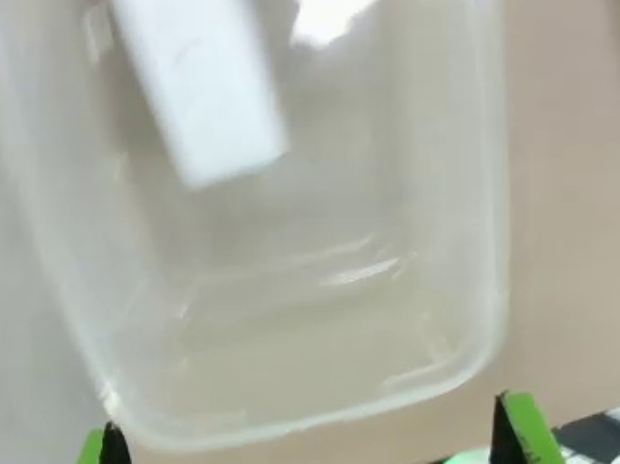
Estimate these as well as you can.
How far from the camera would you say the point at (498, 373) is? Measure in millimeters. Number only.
484
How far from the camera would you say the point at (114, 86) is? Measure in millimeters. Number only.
360
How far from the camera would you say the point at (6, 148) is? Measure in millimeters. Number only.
263
